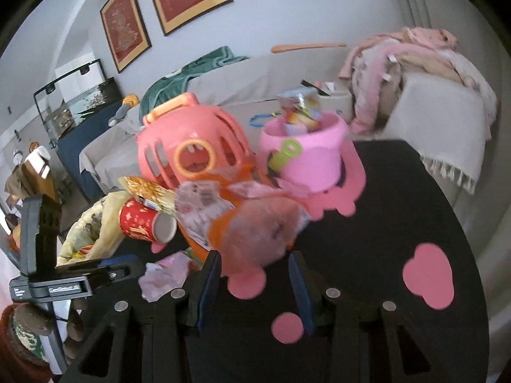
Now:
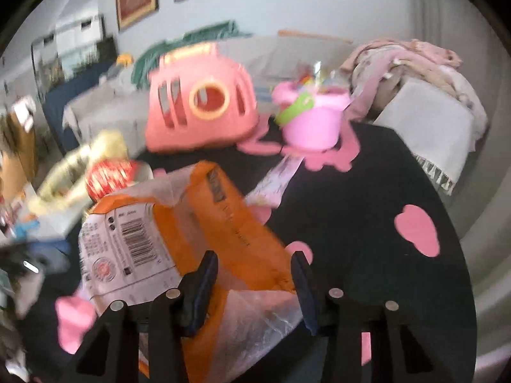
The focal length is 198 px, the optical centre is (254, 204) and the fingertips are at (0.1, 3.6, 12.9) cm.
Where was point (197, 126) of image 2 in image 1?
[188, 185]
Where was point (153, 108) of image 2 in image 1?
[144, 171]
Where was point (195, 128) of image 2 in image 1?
[188, 187]
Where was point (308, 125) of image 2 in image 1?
[302, 168]
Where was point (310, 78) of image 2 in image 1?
[296, 115]
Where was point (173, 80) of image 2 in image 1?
[156, 142]
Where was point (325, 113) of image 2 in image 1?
[318, 153]
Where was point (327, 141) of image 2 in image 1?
[327, 180]
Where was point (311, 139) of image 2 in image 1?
[309, 182]
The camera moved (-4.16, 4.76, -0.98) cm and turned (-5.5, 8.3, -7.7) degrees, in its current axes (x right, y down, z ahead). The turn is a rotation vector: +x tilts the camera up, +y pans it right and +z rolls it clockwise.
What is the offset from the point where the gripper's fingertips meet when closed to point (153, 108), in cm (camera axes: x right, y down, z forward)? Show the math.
Match in image 1: (144, 171)
Lens distortion: too large to triangulate
Depth by eye ≈ 24.4 cm
Right of the camera ≈ -15.3 cm
Down from the camera ≈ -14.5 cm
From the fingertips = (right, down, depth) − fingertips = (-15.3, -14.5, 24.4) − (0.1, 3.6, 12.9) = (-15.4, -18.1, 11.5) cm
Between the fingers? no
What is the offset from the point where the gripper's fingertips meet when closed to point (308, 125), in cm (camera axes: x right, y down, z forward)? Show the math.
Match in image 1: (302, 168)
Lens distortion: too large to triangulate
Depth by eye ≈ 24.3 cm
Right of the camera ≈ 7.2 cm
Down from the camera ≈ -10.7 cm
From the fingertips = (right, down, depth) − fingertips = (7.2, -10.7, 24.3) − (0.1, 3.6, 12.9) = (7.1, -14.3, 11.4) cm
Between the fingers? no
